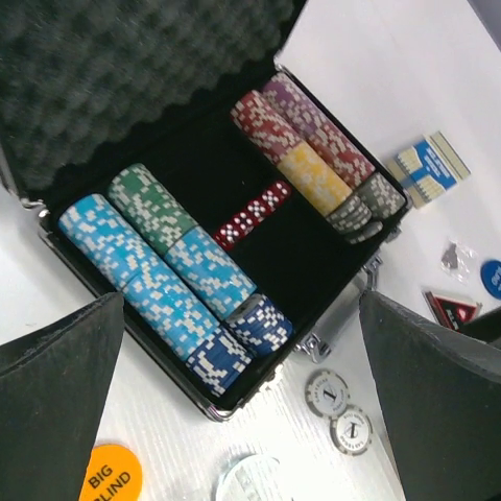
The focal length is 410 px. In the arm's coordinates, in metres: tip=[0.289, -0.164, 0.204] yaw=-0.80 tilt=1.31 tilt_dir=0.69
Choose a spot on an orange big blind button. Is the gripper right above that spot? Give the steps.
Orange big blind button: at (113, 479)
Where the gripper would land: (172, 364)
Gap right in the image ≈ -0.031 m
Gap up in the image ≈ -0.075 m
Image right, in the arm's axes = (cos(yaw), sin(yaw)) = (cos(-0.80), sin(-0.80)) = (0.697, -0.717)
Image up, in the arm's axes = (-sin(yaw), cos(yaw)) = (0.717, 0.697)
Move = gap right * image right + gap up * image up = -0.031 * (0.697, -0.717) + (-0.075) * (0.717, 0.697) = (-0.075, -0.030) m
Goal = tip + move = (0.289, -0.164) + (-0.075, -0.030) = (0.214, -0.194) m
Distance to move = sqrt((-0.075)^2 + (-0.030)^2) = 0.081 m
Lined up (within 0.02 m)? 0.081 >= 0.02, so no
